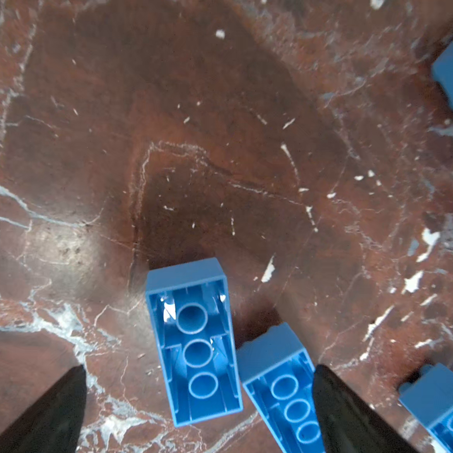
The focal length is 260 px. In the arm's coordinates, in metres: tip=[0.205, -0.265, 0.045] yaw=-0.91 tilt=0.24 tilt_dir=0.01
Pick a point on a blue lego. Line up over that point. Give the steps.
Blue lego: pixel (187, 294)
Where the gripper would land: (189, 352)
Offset right in the image: about 0.000 m
Offset up in the image: about 0.024 m
Image right, in the arm's axes = (cos(yaw), sin(yaw)) = (cos(-0.91), sin(-0.91)) = (0.614, -0.790)
Image up, in the arm's axes = (-sin(yaw), cos(yaw)) = (0.790, 0.614)
Move = offset right * image right + offset up * image up = 0.000 * (0.614, -0.790) + 0.024 * (0.790, 0.614) = (0.019, 0.015) m
Goal = tip + move = (0.205, -0.265) + (0.019, 0.015) = (0.224, -0.250) m
Distance to move = sqrt(0.019^2 + 0.015^2) = 0.024 m
Already lined up (within 0.02 m)? 0.024 >= 0.02, so no
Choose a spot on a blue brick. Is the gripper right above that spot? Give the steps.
Blue brick: pixel (444, 403)
Where the gripper would land: (189, 352)
Offset right in the image: about 0.136 m
Offset up in the image: about -0.045 m
Image right, in the arm's axes = (cos(yaw), sin(yaw)) = (cos(-0.91), sin(-0.91)) = (0.614, -0.790)
Image up, in the arm's axes = (-sin(yaw), cos(yaw)) = (0.790, 0.614)
Move = offset right * image right + offset up * image up = 0.136 * (0.614, -0.790) + (-0.045) * (0.790, 0.614) = (0.048, -0.135) m
Goal = tip + move = (0.205, -0.265) + (0.048, -0.135) = (0.253, -0.400) m
Distance to move = sqrt(0.048^2 + (-0.135)^2) = 0.143 m
Lined up (within 0.02 m)? 0.143 >= 0.02, so no
